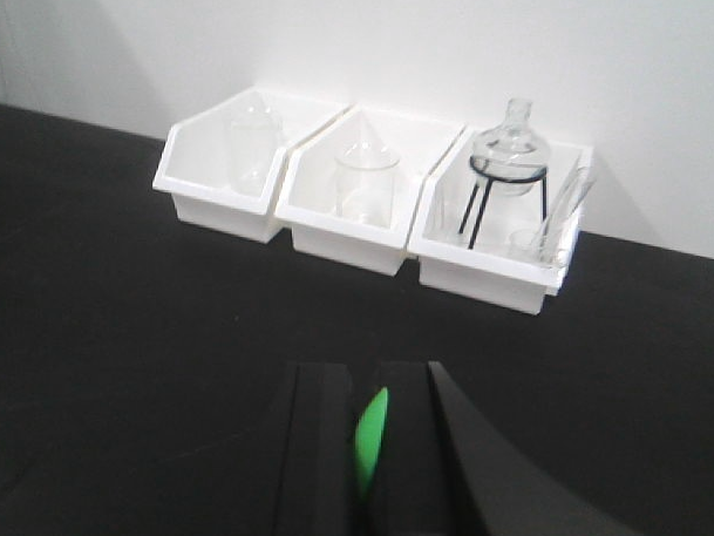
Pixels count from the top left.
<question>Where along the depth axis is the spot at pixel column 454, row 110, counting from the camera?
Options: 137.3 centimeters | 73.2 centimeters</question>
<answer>73.2 centimeters</answer>
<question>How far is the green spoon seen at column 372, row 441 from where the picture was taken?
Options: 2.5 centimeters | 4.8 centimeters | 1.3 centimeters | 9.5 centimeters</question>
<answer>9.5 centimeters</answer>
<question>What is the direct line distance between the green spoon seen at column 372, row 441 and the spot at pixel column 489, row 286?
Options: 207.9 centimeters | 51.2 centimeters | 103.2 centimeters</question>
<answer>51.2 centimeters</answer>
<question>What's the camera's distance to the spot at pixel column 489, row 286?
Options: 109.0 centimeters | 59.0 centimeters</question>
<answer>59.0 centimeters</answer>
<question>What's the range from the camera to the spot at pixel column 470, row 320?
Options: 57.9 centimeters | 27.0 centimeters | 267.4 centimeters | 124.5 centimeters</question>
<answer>57.9 centimeters</answer>
